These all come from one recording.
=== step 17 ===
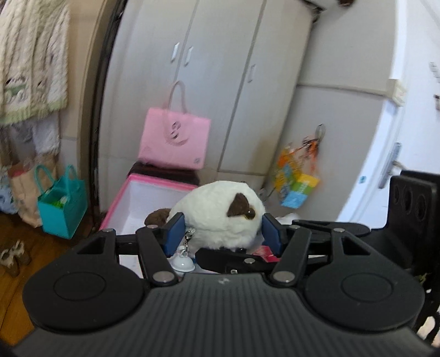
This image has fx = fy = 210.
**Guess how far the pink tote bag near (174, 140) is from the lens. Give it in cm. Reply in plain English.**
The pink tote bag near (174, 140) appears at a camera distance of 96.1 centimetres.

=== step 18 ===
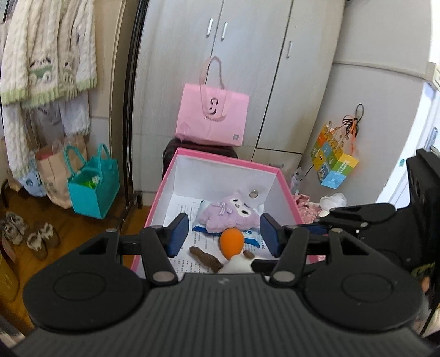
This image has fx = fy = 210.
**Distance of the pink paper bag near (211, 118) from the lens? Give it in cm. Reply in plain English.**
Relative to the camera, the pink paper bag near (211, 118) sits at a depth of 93.6 centimetres.

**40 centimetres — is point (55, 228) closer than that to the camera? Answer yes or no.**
No

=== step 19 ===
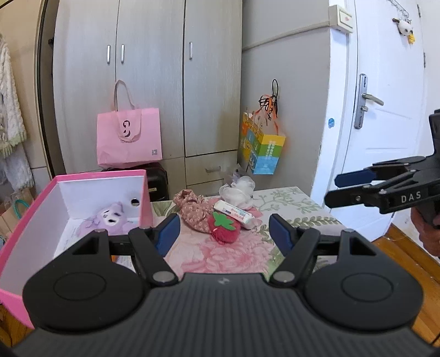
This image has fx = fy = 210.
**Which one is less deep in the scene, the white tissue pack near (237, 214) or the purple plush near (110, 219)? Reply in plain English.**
Comparing the white tissue pack near (237, 214) and the purple plush near (110, 219), the smaller distance from the camera belongs to the purple plush.

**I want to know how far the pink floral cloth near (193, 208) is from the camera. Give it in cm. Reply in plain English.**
In camera coordinates, the pink floral cloth near (193, 208) has a depth of 38.8 centimetres.

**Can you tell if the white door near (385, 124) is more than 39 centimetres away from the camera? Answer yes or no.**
Yes

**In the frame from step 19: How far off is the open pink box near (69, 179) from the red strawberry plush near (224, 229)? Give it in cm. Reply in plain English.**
Measured in 3D, the distance from the red strawberry plush near (224, 229) to the open pink box near (69, 179) is 32.9 centimetres.

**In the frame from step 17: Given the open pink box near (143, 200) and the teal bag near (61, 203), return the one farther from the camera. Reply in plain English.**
Given the open pink box near (143, 200) and the teal bag near (61, 203), the farther one from the lens is the teal bag.

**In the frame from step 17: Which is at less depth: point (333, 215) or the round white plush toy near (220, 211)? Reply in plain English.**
Point (333, 215) and the round white plush toy near (220, 211) differ in depth, and the closer of them is the round white plush toy near (220, 211).

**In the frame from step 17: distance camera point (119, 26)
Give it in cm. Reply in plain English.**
Seen from the camera, point (119, 26) lies at a depth of 73.2 centimetres.

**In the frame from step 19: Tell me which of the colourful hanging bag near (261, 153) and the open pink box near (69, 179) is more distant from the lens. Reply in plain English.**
From the camera's viewpoint, the farther of the colourful hanging bag near (261, 153) and the open pink box near (69, 179) is the colourful hanging bag.

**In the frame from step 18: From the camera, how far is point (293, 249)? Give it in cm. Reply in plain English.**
Point (293, 249) is at a depth of 7.8 centimetres.

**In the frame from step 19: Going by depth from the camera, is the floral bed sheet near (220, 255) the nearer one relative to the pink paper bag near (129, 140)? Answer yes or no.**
Yes

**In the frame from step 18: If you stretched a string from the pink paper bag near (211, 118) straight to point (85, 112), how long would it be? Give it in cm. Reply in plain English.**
The Euclidean distance from the pink paper bag near (211, 118) to point (85, 112) measures 74.6 centimetres.

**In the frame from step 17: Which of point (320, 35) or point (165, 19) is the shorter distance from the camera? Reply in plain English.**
From the camera's viewpoint, the closer of point (320, 35) and point (165, 19) is point (165, 19).

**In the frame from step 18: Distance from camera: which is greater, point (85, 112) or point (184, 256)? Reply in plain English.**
Comparing point (85, 112) with point (184, 256), the object at greater depth is point (85, 112).

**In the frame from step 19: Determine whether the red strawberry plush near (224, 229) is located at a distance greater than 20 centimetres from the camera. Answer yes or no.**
Yes

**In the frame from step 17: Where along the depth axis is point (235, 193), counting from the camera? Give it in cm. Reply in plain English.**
Point (235, 193) has a depth from the camera of 15.1 centimetres.

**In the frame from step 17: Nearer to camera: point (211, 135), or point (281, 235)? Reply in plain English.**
Weighing point (211, 135) against point (281, 235) for camera distance, the nearer is point (281, 235).

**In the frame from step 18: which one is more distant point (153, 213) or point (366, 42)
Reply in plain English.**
Given point (153, 213) and point (366, 42), the farther one from the lens is point (366, 42).

